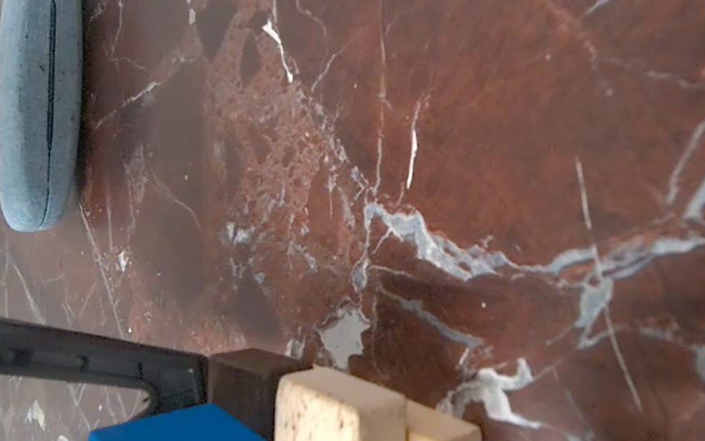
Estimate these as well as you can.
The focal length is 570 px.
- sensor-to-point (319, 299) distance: 17.1cm
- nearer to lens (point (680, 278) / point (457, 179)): point (680, 278)
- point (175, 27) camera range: 25.3cm
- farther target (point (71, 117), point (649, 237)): point (71, 117)
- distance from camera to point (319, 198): 17.2cm
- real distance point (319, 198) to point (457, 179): 5.3cm
